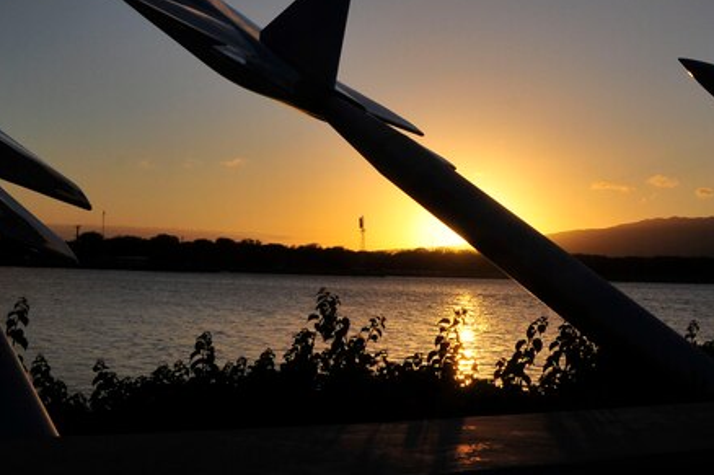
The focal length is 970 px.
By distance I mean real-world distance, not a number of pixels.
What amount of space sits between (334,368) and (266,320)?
28789 mm

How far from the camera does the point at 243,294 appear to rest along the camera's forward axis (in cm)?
7259

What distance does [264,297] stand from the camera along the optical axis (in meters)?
66.8

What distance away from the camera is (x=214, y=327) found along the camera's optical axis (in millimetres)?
32444

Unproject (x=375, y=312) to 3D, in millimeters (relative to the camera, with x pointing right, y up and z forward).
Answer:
(1006, -4066, 53909)

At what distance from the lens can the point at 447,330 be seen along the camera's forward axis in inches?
372

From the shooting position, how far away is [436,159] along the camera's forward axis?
777 centimetres

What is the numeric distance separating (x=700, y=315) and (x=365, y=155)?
164ft

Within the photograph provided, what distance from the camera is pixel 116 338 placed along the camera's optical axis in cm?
2516

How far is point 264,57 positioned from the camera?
7827mm

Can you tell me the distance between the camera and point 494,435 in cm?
318

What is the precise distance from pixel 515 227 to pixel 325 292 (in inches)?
95.2

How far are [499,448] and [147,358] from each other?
698 inches

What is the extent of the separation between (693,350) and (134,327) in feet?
79.2

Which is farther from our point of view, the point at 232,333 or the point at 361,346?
the point at 232,333

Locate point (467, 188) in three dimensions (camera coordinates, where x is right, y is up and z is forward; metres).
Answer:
(0.87, 0.39, 7.71)

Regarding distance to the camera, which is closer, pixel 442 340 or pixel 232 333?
pixel 442 340

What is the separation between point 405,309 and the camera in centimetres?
5859

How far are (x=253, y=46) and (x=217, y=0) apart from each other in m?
1.34

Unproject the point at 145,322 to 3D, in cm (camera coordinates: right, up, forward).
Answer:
(-704, -280, 3275)
